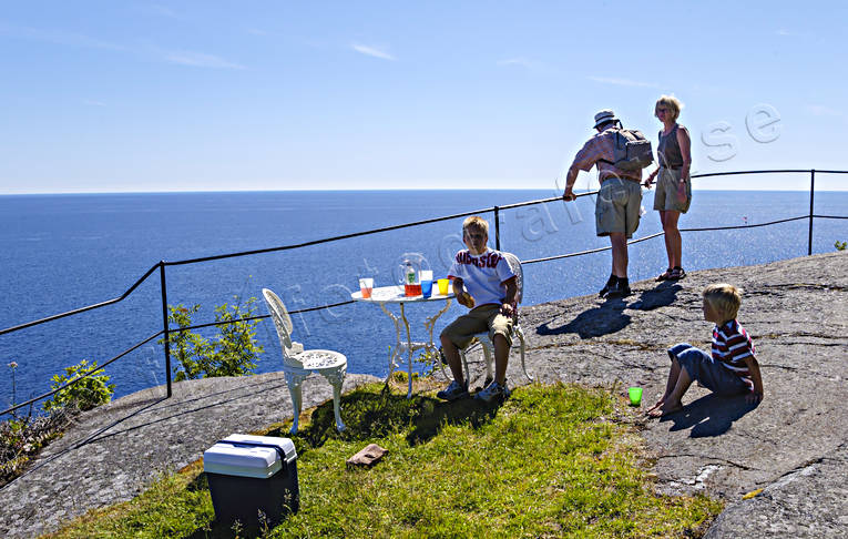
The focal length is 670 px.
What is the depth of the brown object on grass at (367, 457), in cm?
427.7
